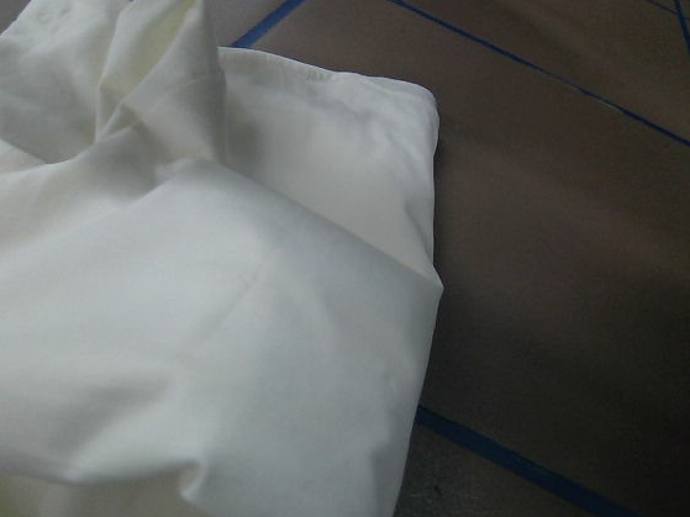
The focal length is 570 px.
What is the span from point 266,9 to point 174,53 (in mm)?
198

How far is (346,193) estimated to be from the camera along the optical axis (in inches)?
11.53

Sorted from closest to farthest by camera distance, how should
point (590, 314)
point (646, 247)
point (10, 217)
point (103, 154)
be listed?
point (10, 217) < point (103, 154) < point (590, 314) < point (646, 247)

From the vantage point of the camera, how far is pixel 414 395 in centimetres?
19.1

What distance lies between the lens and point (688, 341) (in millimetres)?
335

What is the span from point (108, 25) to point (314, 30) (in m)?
0.181

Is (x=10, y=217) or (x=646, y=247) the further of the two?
(x=646, y=247)

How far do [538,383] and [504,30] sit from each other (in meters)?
0.405

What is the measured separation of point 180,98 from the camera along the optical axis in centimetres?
26.2

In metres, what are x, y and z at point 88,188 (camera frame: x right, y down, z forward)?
(-0.098, -0.027, 0.218)

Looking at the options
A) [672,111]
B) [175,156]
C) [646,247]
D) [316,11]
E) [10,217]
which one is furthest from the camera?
[672,111]

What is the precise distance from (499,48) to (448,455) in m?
0.411

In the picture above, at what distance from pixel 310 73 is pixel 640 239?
0.246 m

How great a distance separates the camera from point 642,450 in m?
0.271

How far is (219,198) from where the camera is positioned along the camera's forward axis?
0.726ft

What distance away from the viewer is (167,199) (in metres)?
0.218

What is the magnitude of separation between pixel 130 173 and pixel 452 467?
0.177 meters

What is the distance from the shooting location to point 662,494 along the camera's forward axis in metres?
0.259

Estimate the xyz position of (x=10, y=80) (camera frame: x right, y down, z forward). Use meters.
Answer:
(-0.159, -0.085, 0.270)

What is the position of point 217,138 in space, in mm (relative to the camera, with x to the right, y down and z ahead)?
(-59, -56, 265)

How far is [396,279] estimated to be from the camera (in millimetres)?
224

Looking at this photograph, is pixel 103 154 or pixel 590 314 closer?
pixel 103 154

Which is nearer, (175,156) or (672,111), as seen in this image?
(175,156)
